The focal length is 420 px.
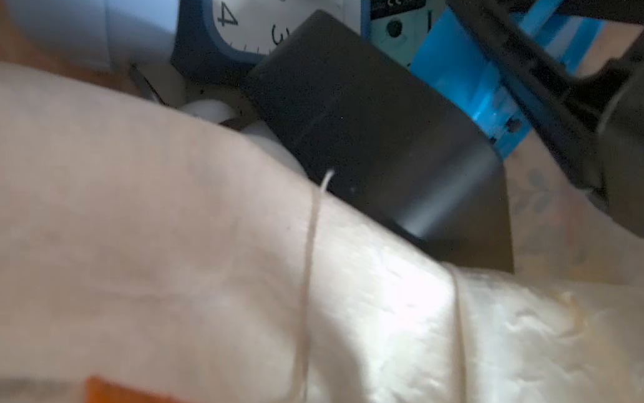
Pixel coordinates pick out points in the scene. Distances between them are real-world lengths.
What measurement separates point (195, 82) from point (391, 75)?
96mm

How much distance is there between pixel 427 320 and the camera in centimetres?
10.4

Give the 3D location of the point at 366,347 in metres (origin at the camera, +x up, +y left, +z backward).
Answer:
(-0.030, -0.009, -0.096)

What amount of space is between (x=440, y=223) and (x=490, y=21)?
6.6cm

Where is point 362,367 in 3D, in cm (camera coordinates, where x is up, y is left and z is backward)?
(-3.4, -0.8, -9.5)

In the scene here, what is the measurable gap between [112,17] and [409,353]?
0.10m

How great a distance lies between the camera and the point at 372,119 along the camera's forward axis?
12.6cm

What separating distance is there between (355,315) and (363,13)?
168 millimetres

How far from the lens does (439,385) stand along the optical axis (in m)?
0.10

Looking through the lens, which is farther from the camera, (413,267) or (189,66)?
(189,66)

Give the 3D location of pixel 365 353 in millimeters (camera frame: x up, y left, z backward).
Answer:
(-32, -9, -95)

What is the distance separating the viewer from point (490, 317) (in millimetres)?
111

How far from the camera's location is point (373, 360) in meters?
0.10

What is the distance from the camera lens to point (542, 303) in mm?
121

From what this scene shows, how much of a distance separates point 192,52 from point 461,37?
0.352 feet

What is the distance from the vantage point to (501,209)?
4.99 inches

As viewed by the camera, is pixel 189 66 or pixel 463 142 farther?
pixel 189 66

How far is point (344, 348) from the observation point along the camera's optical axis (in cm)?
9.4

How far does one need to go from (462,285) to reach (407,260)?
0.02 metres

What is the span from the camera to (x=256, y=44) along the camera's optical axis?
0.19 m
